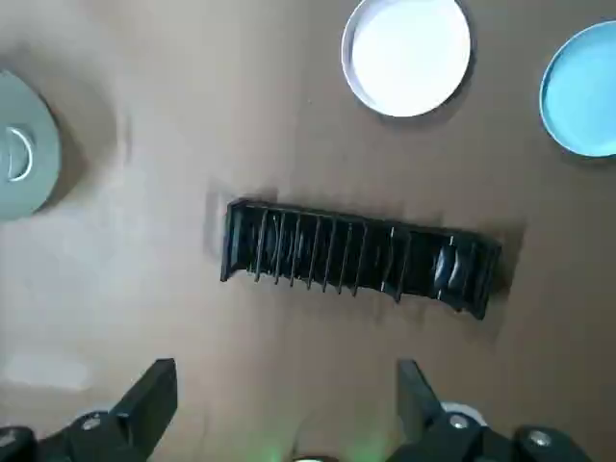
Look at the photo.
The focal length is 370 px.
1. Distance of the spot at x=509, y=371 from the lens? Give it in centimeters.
64.3
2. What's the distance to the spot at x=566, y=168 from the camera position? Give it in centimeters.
57.1
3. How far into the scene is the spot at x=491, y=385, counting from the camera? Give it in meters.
0.650
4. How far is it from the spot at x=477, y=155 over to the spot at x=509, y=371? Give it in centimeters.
37.7
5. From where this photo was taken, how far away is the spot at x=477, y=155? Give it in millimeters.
575
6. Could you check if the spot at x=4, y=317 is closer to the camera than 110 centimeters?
yep
